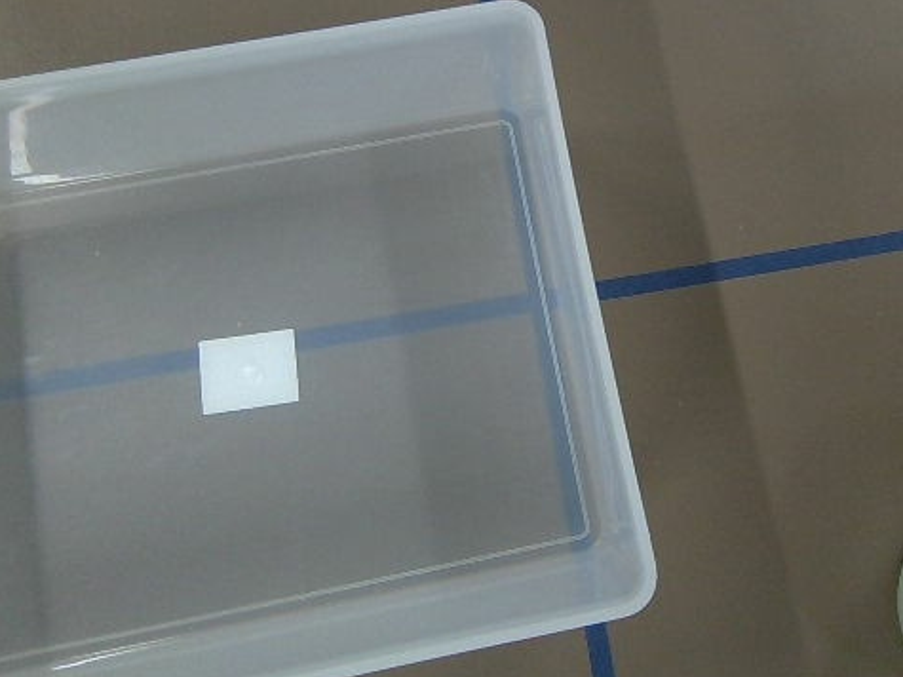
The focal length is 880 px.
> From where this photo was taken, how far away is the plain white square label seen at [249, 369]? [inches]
Looks like 16.6 in.
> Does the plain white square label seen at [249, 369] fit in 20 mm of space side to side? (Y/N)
N
